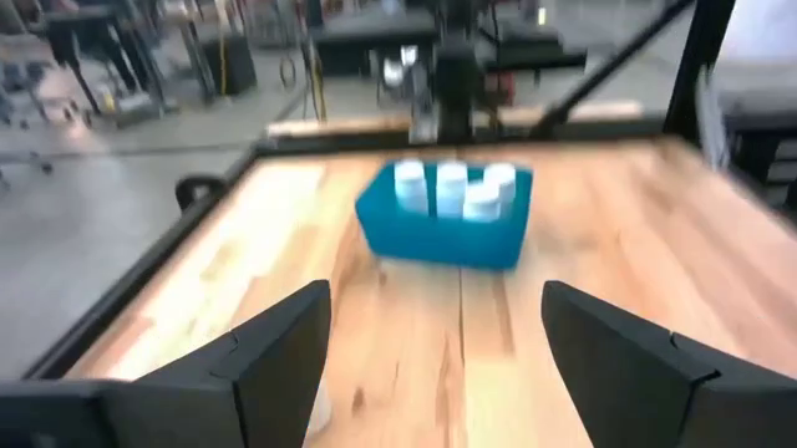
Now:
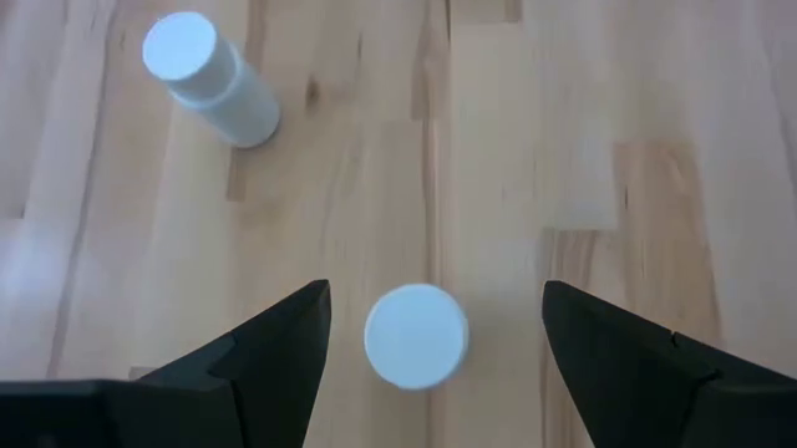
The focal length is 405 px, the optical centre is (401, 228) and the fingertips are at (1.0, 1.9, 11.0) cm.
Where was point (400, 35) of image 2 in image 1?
[427, 360]
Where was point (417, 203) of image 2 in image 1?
out of view
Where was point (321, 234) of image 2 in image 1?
out of view
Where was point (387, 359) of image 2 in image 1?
out of view
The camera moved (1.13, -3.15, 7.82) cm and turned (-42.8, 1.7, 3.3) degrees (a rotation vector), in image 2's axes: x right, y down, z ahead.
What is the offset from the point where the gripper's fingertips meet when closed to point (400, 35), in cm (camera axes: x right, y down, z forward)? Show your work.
Same point in image 1: (427, 360)
Lens distortion: small
Without the rotation = (427, 360) rotated by (42.8, -1.7, -3.3) degrees = (414, 40)
Shift in x = 414 - 400 = 14 px
Pixels from centre = 414 - 401 = 13 px
Depth = (focal length * move right - pixels from centre * move ahead) / shift = (405 * 1.13 - 13 * 7.82) / 14 = (457.65 - 101.66) / 14 = 355.99 / 14 = 25.4 cm
Right of the camera = (x - centre x) * depth / focal length = (400 - 401) * 25.4 / 405 = -0.1 cm
Down from the camera = (y - centre y) * depth / focal length = (35 - 228) * 25.4 / 405 = -12.1 cm
Offset = (right, down, depth) - fingertips = (-0.1, -12.1, 25.4) - (1.0, 1.9, 11.0) = (-1.1, -14.0, 14.4) cm
Between the fingers? no
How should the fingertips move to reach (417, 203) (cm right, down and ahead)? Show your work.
Same point in image 1: out of view, so can't triangulate
Estimated depth: about 23.0 cm
Right of the camera = (x - centre x) * depth / focal length = (417 - 401) * 23.0 / 405 = 0.9 cm
Down from the camera = (y - centre y) * depth / focal length = (203 - 228) * 23.0 / 405 = -1.4 cm
Offset = (right, down, depth) - fingertips = (0.9, -1.4, 23.0) - (1.0, 1.9, 11.0) = (-0.1, -3.3, 12.0) cm
Between the fingers? no
